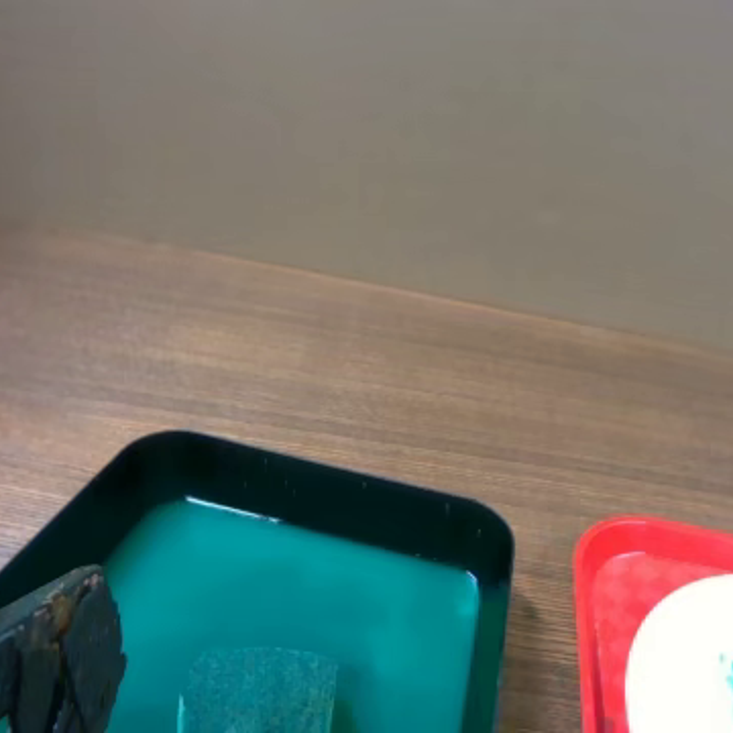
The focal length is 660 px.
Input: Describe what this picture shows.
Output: A black tray holding teal liquid and a teal sponge-like block sits on a wooden surface beside a red tray with a round white object, with a dark, worn gripper part at the lower left and a plain grey-brown surface behind.
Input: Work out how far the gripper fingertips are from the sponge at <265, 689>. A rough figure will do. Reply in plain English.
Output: Close to 17 cm.
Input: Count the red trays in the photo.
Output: There is one red tray.
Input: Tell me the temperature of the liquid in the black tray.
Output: I can't tell the liquid's temperature from a photo.
